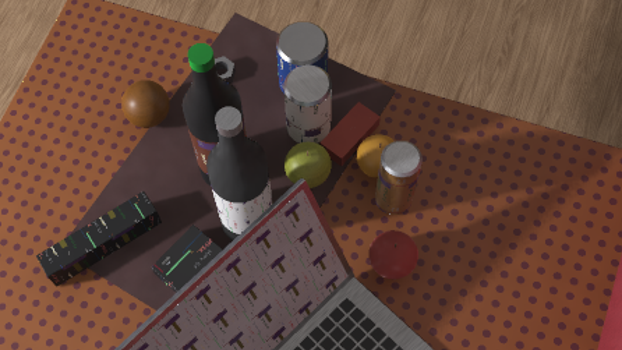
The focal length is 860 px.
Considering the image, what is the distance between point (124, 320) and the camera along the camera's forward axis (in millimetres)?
1175

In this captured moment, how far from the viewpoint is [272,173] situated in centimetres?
126.8

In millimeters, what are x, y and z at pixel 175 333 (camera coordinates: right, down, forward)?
(-162, 190, 1013)

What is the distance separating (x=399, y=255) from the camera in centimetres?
115.1

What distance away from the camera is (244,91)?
1.328 m

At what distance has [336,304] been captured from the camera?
3.844 feet

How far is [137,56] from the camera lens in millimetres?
1361

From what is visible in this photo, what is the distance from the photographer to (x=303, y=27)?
1.245 meters

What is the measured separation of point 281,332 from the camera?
1.134m

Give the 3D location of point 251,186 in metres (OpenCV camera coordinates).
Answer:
(-0.073, 0.014, 1.053)

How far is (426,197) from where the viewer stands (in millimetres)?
1252

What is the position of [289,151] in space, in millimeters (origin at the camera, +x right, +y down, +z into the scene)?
(-31, -34, 1233)
